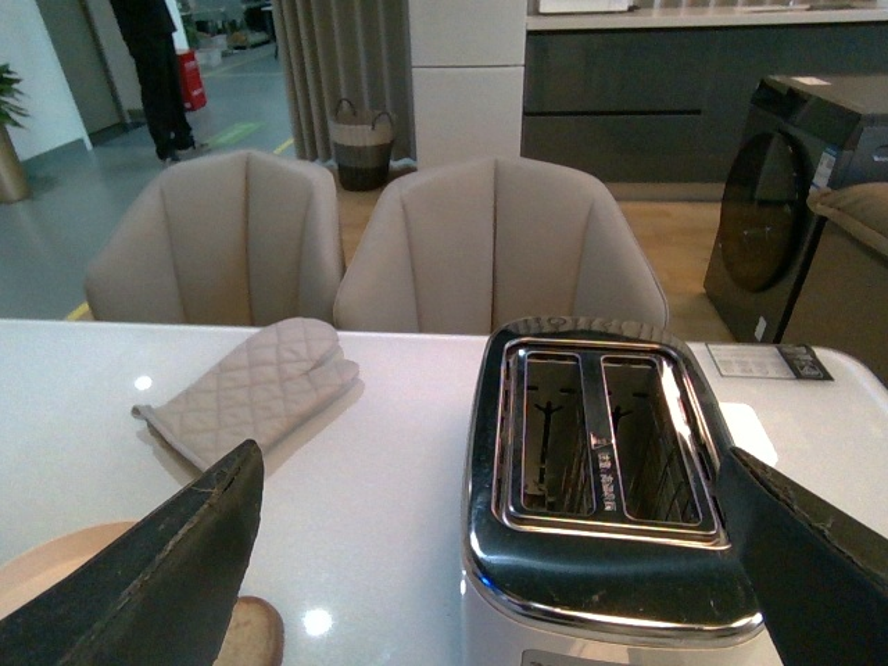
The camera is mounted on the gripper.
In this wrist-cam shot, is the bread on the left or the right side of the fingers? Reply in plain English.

Hmm, left.

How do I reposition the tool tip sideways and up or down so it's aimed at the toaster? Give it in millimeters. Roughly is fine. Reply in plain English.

Shift 64 millimeters right and 147 millimeters down.

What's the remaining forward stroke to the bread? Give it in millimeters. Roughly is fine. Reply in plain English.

The bread is 141 millimeters ahead.

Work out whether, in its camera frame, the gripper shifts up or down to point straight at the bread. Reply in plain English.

That's a move down.

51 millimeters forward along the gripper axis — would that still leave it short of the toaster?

yes

